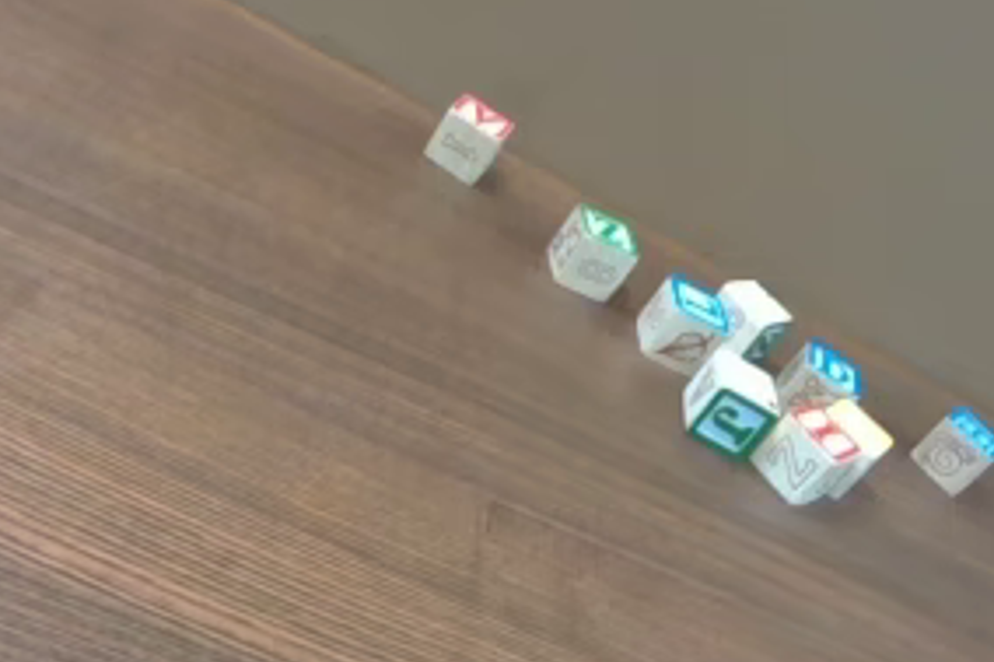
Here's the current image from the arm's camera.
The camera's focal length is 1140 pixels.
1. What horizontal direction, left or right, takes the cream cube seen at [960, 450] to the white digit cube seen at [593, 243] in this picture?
left
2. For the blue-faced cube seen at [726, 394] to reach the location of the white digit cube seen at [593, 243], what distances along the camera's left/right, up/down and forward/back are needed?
0.053 m left, 0.064 m up, 0.050 m forward
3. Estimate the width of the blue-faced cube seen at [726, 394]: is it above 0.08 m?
no
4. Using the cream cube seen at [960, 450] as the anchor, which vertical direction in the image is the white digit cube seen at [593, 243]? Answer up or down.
up
